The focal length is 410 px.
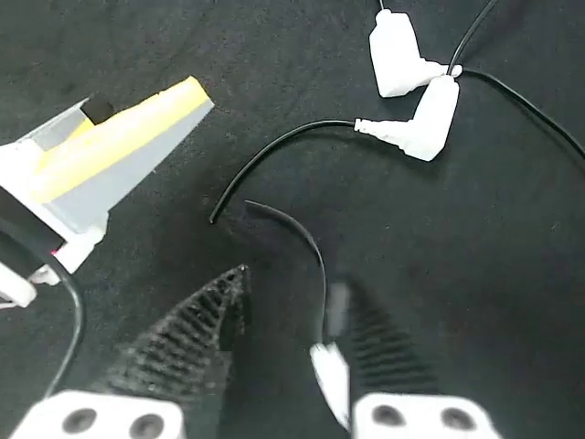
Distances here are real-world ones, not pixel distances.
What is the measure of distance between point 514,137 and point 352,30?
0.135m

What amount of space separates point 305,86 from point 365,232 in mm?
110

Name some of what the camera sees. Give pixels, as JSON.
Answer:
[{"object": "small white plug", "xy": [328, 369]}]

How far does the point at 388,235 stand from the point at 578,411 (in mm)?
167

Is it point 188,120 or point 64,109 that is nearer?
point 188,120

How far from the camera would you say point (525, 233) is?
0.919 ft

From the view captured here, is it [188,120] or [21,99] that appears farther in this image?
[21,99]

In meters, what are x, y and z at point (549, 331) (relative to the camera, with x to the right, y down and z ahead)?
(0.172, 0.077, 0.273)

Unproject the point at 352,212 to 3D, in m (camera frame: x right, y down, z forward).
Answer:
(0.045, -0.001, 0.284)

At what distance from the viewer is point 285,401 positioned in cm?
27.2

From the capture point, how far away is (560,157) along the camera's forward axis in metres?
0.285

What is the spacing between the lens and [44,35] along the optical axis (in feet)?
0.990

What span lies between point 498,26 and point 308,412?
0.298 meters

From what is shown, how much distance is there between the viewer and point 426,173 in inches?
11.26

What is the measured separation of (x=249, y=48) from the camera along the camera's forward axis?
0.296 metres

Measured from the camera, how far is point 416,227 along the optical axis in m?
0.282

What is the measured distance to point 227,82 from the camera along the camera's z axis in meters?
0.294
